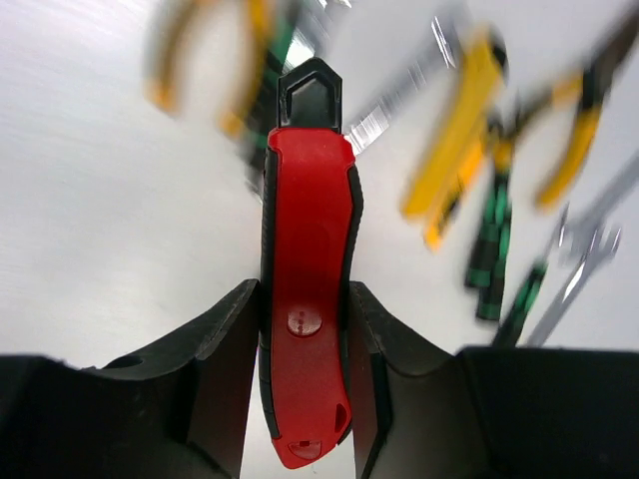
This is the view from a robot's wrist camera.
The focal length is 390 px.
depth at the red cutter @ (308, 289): 12.9 centimeters
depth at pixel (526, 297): 31.1 centimeters
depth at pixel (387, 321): 10.1 centimeters
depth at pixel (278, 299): 13.0 centimeters
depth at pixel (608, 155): 30.1 centimeters
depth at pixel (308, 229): 12.2 centimeters
